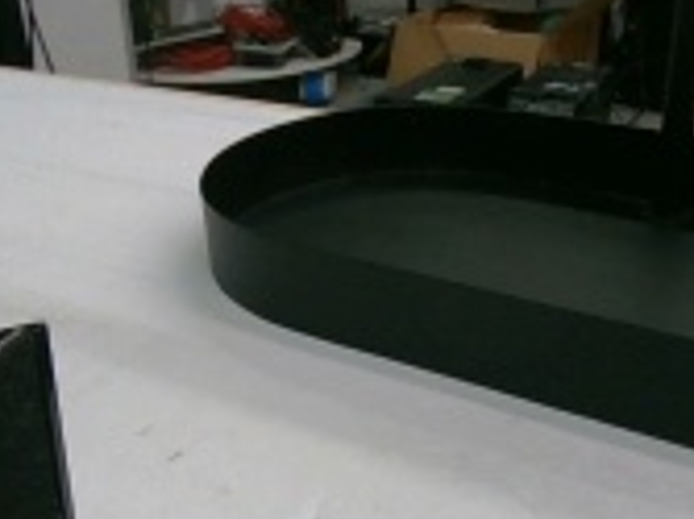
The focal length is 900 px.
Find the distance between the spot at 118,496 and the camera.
approx. 8in
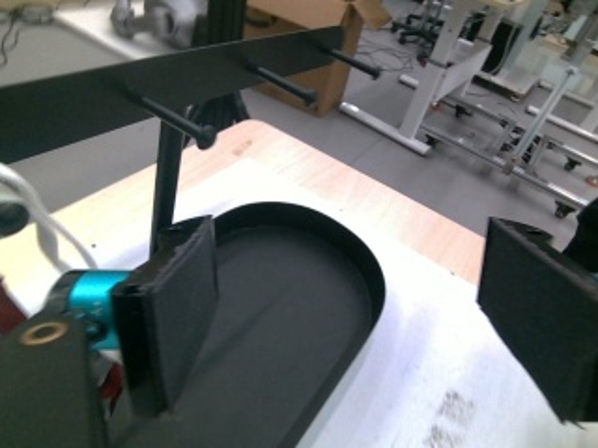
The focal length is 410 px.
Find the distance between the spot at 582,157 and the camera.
approx. 83in
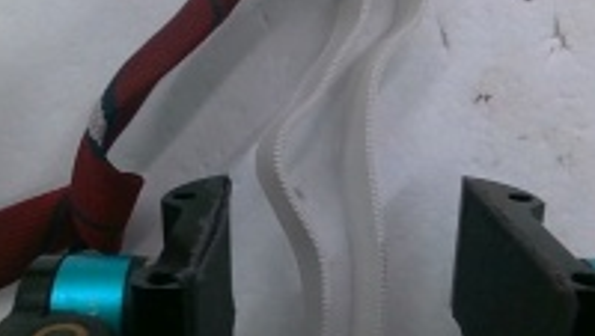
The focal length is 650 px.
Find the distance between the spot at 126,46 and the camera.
approx. 5in
